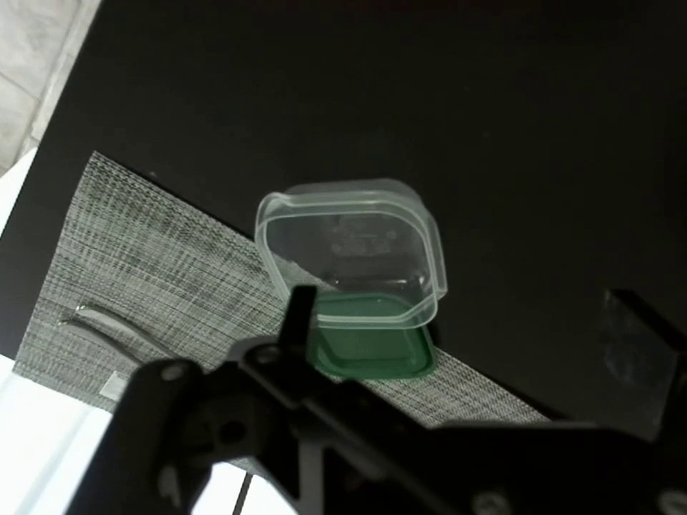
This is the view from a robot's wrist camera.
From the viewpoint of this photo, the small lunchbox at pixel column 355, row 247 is 29.2 centimeters away.
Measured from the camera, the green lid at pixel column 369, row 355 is 36.6 centimeters away.
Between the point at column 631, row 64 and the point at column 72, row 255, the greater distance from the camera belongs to the point at column 72, row 255.
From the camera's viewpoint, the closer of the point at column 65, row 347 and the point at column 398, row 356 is the point at column 398, row 356.
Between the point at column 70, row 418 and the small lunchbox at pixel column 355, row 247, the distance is 99.6 centimeters.
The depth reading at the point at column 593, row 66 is 19.9 centimeters.
